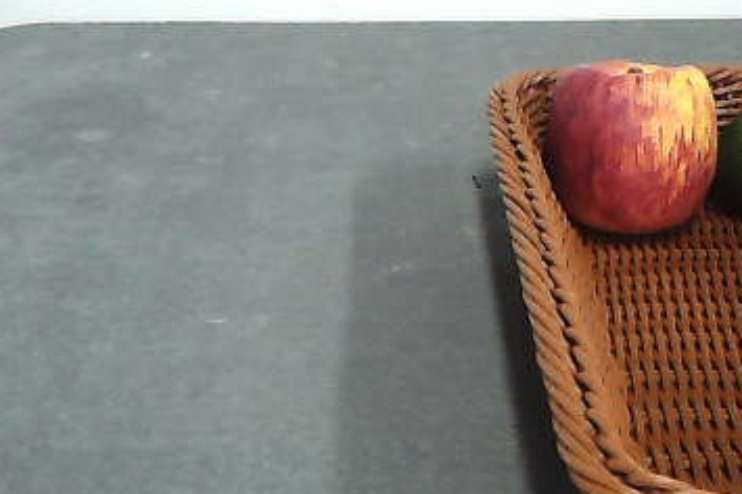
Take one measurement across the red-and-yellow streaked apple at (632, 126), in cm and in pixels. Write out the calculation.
Actual size ≈ 6.7 cm
Opposite edges: (632, 63), (632, 233)
Size in the image = 233 - 63 = 170 px
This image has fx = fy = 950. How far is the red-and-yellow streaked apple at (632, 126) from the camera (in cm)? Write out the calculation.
Depth = focal length × actual size / size in the image = 950 × 6.7 / 170 = 37.4 cm
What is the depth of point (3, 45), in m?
0.666
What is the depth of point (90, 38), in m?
0.673
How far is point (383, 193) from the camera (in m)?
0.466
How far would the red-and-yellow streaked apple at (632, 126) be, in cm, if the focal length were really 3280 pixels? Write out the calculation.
Depth = focal length × actual size / size in the image = 3280 × 6.7 / 170 = 129.3 cm
